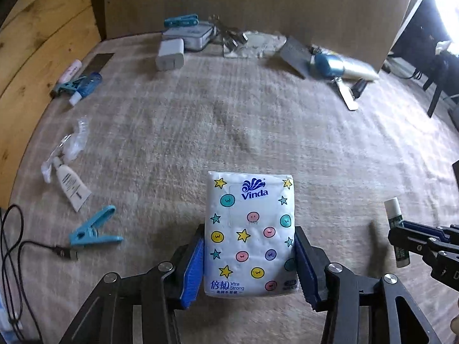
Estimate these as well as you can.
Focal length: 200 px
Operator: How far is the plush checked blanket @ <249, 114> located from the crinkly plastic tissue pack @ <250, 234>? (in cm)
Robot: approx 12.9 centimetres
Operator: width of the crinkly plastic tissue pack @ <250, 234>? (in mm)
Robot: My estimate is 50 millimetres.
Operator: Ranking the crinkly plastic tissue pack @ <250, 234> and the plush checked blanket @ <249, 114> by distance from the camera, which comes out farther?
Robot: That's the plush checked blanket.
